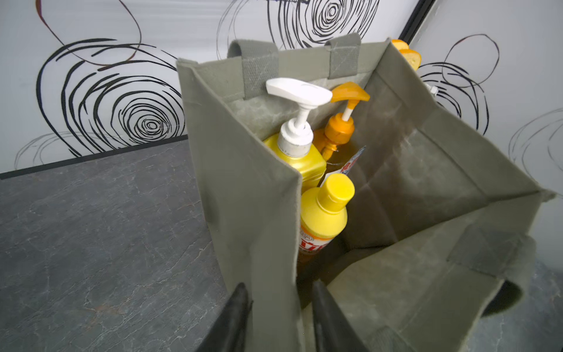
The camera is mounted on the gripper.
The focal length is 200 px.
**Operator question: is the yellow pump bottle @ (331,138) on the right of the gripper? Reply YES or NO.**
YES

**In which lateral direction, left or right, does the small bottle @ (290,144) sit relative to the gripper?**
right

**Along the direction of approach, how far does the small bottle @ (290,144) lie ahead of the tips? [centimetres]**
12.7 cm

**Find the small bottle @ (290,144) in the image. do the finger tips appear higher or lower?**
lower

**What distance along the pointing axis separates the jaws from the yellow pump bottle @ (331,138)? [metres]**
0.192 m

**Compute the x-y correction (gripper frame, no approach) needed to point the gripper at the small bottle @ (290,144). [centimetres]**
right: 1.1 cm, up: 2.7 cm

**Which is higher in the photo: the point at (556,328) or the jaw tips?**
the jaw tips

